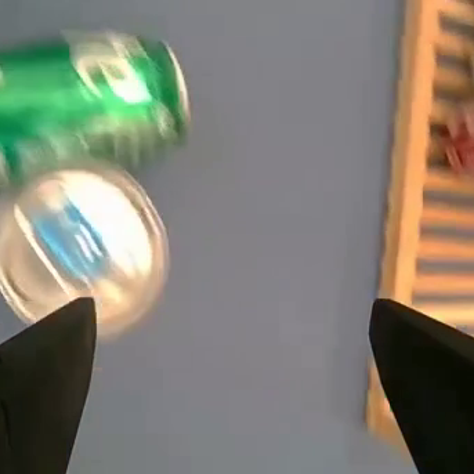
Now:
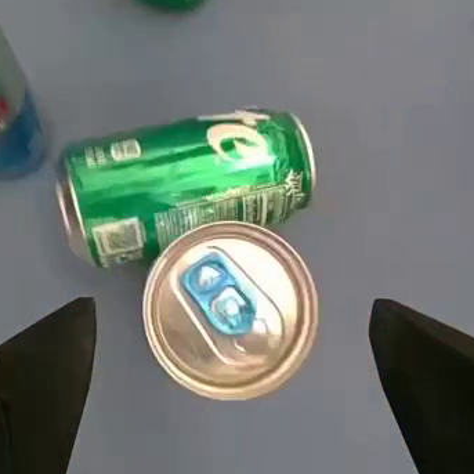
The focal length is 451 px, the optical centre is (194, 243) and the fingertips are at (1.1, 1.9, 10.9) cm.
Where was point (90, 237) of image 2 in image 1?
out of view
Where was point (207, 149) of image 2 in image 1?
[74, 78]
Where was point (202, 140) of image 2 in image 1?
[68, 67]
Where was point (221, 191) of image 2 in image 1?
[90, 124]
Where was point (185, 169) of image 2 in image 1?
[50, 98]
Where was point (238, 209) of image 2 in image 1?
[108, 144]
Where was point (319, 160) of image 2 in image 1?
[192, 97]
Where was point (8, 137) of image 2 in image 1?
out of view
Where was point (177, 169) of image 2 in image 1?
[41, 97]
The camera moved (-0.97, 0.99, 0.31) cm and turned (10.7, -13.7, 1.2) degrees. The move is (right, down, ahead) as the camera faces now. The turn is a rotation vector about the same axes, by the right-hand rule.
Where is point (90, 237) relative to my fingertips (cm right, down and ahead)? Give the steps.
Match in image 1: out of view, so can't triangulate
Estimated depth ~ 19.3 cm
Right of the camera = (x - centre x) * depth / focal length = (90 - 194) * 19.3 / 451 = -4.5 cm
Down from the camera = (y - centre y) * depth / focal length = (237 - 243) * 19.3 / 451 = -0.3 cm
Offset = (right, down, depth) - fingertips = (-4.5, -0.3, 19.3) - (1.1, 1.9, 10.9) = (-5.6, -2.2, 8.4) cm
Between the fingers? no
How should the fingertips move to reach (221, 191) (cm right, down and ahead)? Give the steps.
Match in image 1: (90, 124)
Lens distortion: small
Corrected for the turn = (90, 124) rotated by (-10.7, 13.7, -1.2) degrees = (200, 214)
Parallax in y = 214 - 191 = 23 px
Pixels from centre = 214 - 243 = -29 px
Depth = (focal length * move down - pixels from centre * move ahead) / parallax = (451 * 0.99 - (-29) * 0.31) / 23 = (446.49 - (-8.99)) / 23 = 455.48 / 23 = 19.8 cm
Right of the camera = (x - centre x) * depth / focal length = (221 - 194) * 19.8 / 451 = 1.2 cm
Down from the camera = (y - centre y) * depth / focal length = (191 - 243) * 19.8 / 451 = -2.3 cm
Offset = (right, down, depth) - fingertips = (1.2, -2.3, 19.8) - (1.1, 1.9, 10.9) = (0.1, -4.2, 8.9) cm
Between the fingers? no
